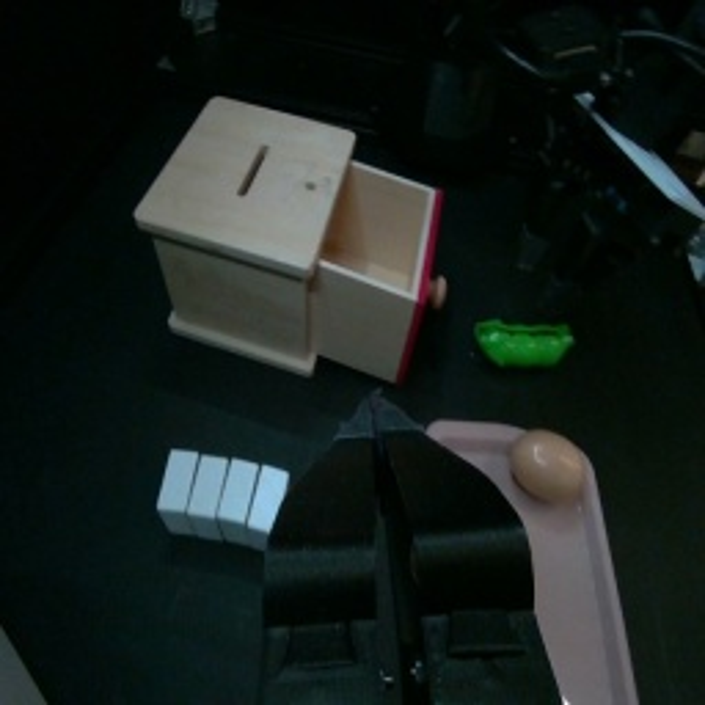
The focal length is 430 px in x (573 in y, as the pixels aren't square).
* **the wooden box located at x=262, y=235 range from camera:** 328 mm
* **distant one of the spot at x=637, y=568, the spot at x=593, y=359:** The spot at x=593, y=359
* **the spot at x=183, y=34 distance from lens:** 665 mm
